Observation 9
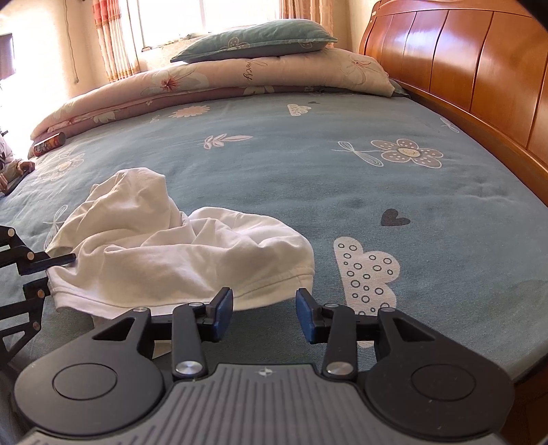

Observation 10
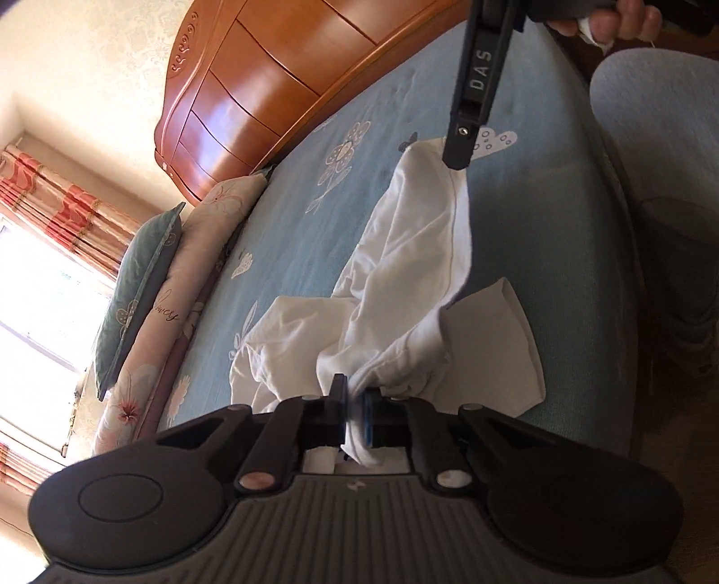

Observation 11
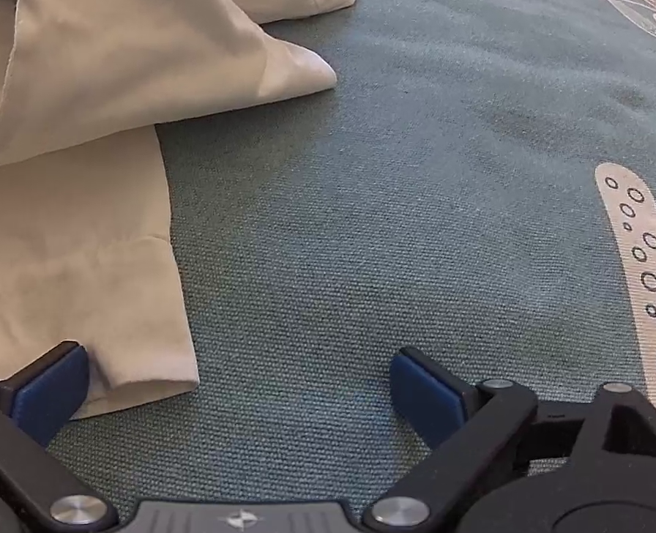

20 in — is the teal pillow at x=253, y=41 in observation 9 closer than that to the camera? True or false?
false

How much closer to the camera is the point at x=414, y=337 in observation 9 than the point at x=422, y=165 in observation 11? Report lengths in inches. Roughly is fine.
5 in

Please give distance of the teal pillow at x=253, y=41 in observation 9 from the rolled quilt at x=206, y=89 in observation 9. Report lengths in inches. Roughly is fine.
approx. 12 in

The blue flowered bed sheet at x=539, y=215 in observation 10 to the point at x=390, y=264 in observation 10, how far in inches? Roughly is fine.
approx. 5 in

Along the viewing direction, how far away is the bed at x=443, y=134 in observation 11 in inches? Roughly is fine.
approx. 9 in

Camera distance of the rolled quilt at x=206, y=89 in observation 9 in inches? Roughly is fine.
approx. 35 in

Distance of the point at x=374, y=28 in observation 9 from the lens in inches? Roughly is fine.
approx. 41 in

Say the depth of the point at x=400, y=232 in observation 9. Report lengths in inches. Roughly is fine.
approx. 11 in

